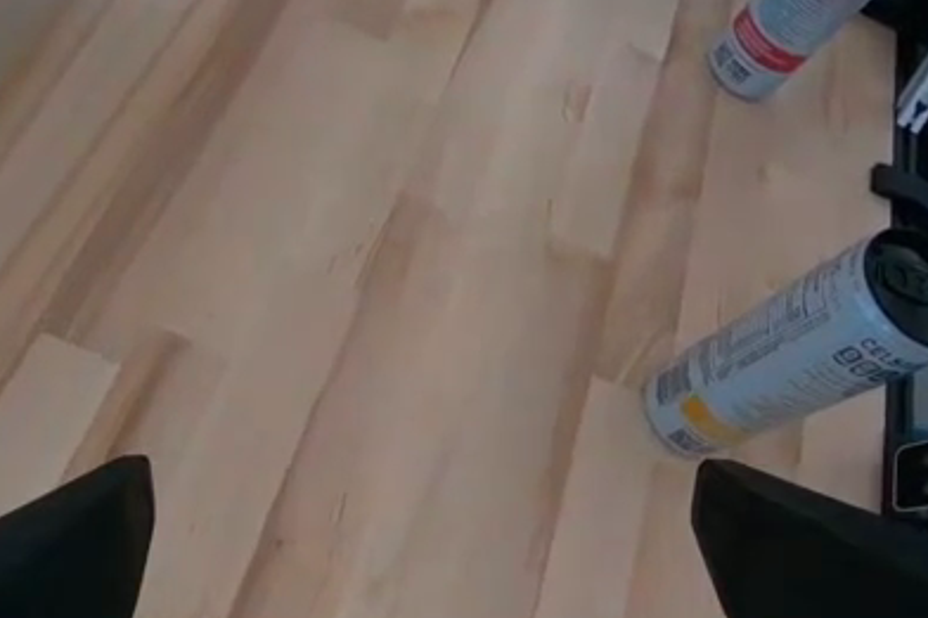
With respect to the gripper tips, the lateral displacement of the can seen at [879, 311] is 7 inches right.
